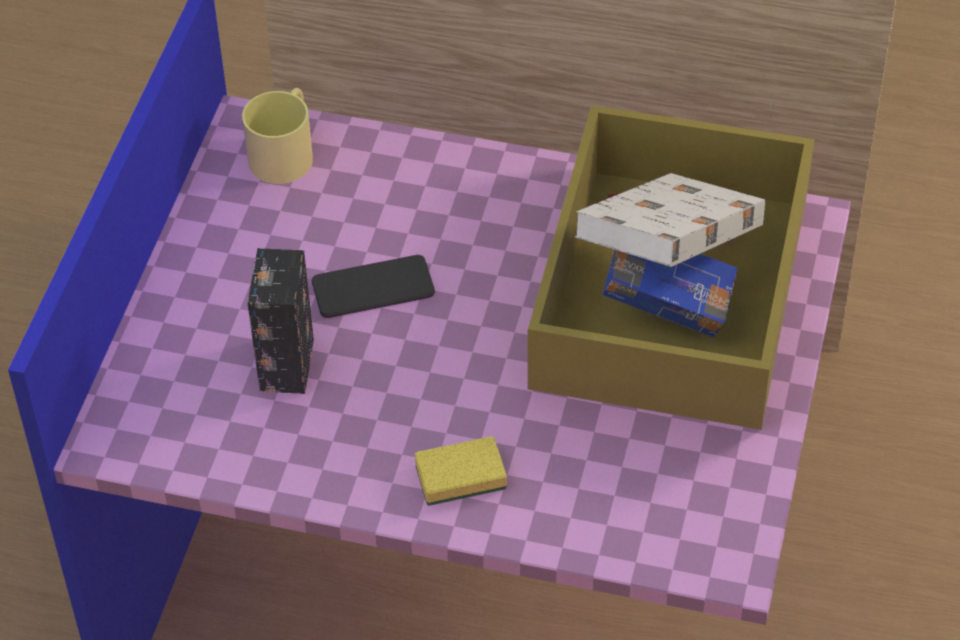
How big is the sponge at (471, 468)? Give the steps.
Real size: about 10.3 cm
Endpoints: (419, 479), (501, 462)
Apparent size = sqrt((501 - 419)^2 + (479 - 462)^2) = 84 px
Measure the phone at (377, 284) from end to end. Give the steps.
Real size: about 15.2 cm
Endpoints: (316, 297), (429, 274)
Apparent size = sqrt((429 - 316)^2 + (297 - 274)^2) = 115 px
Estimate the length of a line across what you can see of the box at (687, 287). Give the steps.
Real size: about 15.9 cm
Endpoints: (612, 259), (728, 303)
Apparent size = sqrt((728 - 612)^2 + (303 - 259)^2) = 124 px
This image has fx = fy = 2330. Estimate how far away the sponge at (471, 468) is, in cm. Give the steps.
Depth = focal length * real size / apparent size = 2330 * 10.3 / 84 = 285.7 cm
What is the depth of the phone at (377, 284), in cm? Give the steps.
Depth = focal length * real size / apparent size = 2330 * 15.2 / 115 = 308.0 cm
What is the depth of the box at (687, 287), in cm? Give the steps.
Depth = focal length * real size / apparent size = 2330 * 15.9 / 124 = 298.8 cm
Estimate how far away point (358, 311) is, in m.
3.047
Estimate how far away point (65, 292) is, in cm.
282.1
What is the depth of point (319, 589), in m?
3.501
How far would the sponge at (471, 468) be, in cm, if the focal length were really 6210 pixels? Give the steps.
Depth = focal length * real size / apparent size = 6210 * 10.3 / 84 = 761.5 cm
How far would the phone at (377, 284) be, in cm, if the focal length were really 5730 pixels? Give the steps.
Depth = focal length * real size / apparent size = 5730 * 15.2 / 115 = 757.4 cm
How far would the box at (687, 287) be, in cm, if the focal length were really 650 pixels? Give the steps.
Depth = focal length * real size / apparent size = 650 * 15.9 / 124 = 83.3 cm
